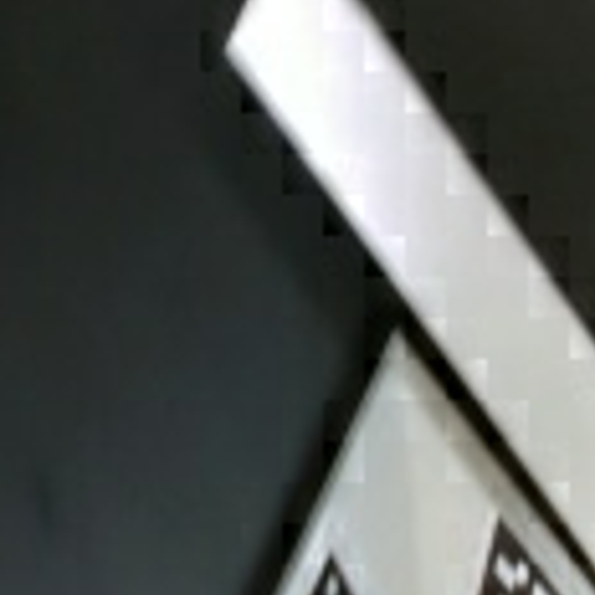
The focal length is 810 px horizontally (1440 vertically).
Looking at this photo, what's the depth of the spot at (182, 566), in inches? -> ~8.2 in.
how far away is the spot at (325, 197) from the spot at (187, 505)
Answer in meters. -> ~0.057 m.
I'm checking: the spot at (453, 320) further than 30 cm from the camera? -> No.
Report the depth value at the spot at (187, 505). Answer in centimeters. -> ~20.7 cm.
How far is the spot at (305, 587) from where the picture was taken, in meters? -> ~0.199 m.
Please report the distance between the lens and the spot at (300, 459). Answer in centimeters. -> ~20.6 cm.
